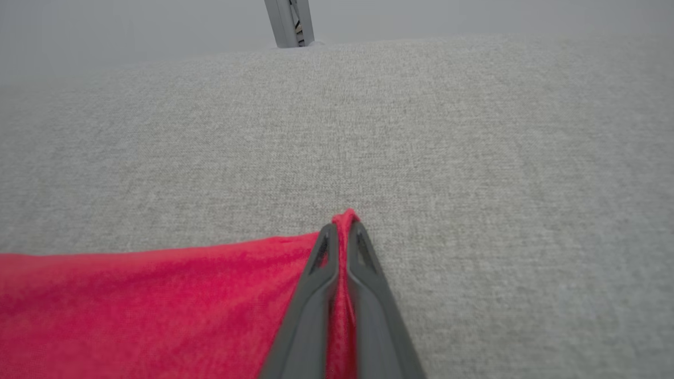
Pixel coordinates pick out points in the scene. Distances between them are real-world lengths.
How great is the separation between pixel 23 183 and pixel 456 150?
0.206 m

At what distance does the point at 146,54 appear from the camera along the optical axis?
0.475 meters

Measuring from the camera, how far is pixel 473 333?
0.081m

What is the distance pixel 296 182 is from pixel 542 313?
95mm

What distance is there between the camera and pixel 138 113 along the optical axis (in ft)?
0.533

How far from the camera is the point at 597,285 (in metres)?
0.087

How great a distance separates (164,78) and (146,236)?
0.448 ft

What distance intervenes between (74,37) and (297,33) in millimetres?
384

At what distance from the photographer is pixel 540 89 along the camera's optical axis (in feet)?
0.498

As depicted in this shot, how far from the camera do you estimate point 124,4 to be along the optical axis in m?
0.411

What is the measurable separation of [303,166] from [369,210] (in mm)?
37

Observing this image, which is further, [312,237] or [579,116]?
[579,116]

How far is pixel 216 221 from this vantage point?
10.9cm

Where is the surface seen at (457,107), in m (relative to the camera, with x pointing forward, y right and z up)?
(0.145, 0.062, 0.043)

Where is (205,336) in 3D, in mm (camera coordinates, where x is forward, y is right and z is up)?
(80, -37, -42)

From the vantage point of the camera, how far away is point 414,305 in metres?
0.087

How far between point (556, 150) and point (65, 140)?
248 mm

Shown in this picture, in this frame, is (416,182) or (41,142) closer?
(416,182)

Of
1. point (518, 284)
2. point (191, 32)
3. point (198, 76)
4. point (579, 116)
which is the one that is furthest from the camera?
point (191, 32)

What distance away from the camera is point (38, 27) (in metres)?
0.436

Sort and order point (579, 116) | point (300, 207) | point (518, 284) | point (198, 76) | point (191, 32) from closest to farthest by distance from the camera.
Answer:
point (518, 284)
point (300, 207)
point (579, 116)
point (198, 76)
point (191, 32)

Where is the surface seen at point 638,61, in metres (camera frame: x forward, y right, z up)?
(0.170, 0.196, 0.083)
